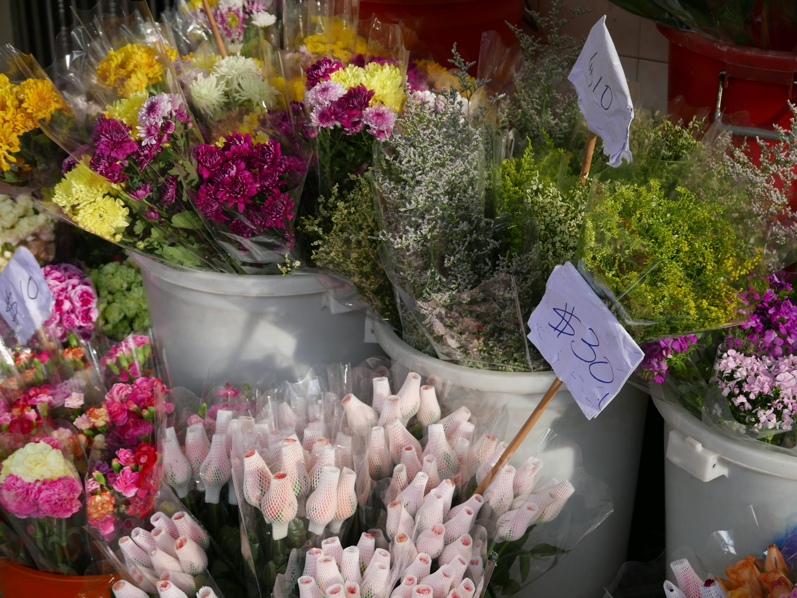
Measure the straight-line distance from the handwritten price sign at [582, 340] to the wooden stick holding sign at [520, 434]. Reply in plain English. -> They're about 0.5 feet apart.
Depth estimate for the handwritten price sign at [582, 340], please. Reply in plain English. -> The depth is 3.9 feet.
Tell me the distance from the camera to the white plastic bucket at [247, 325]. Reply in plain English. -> About 5.2 feet from the camera.
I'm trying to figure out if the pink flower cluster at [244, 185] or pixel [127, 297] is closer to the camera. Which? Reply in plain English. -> It looks like the pink flower cluster at [244, 185] is nearer.
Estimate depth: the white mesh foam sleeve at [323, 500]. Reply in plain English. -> It's about 4.0 feet away.
